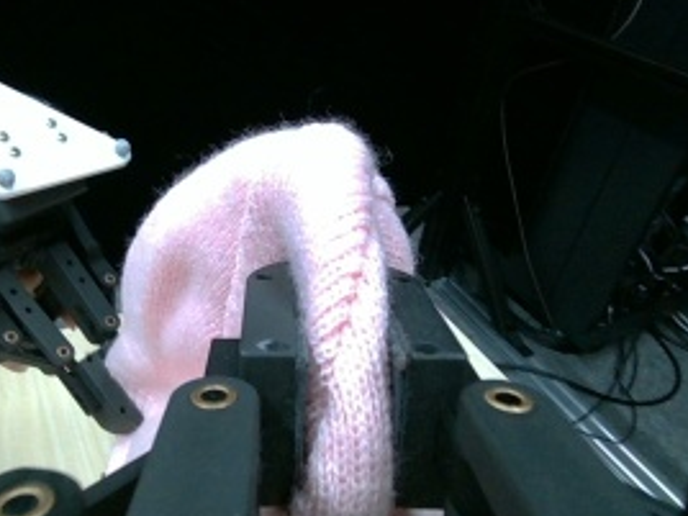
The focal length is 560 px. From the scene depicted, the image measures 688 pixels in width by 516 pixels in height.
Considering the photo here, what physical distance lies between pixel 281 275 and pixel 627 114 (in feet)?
4.37

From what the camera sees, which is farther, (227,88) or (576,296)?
(576,296)

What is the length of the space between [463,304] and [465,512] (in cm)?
169.1

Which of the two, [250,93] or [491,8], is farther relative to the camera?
[491,8]

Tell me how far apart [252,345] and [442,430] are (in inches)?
1.14

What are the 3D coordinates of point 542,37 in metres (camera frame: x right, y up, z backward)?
(0.410, 0.461, -1.232)

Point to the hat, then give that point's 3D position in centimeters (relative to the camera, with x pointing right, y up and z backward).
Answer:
[332, 345], at (-0.2, -1.3, -8.2)

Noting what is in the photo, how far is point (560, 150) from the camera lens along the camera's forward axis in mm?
1402

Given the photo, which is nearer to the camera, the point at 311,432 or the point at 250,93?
the point at 311,432

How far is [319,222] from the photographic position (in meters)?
0.09

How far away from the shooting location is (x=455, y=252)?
169.3 centimetres

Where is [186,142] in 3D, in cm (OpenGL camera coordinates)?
(-31.5, 23.0, -108.5)

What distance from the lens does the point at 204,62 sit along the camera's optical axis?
3.325 ft

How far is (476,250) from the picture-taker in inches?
63.48

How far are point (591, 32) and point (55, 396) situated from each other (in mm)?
1191

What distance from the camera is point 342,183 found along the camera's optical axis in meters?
0.10

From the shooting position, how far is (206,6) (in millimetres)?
956

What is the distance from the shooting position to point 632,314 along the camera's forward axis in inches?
62.50
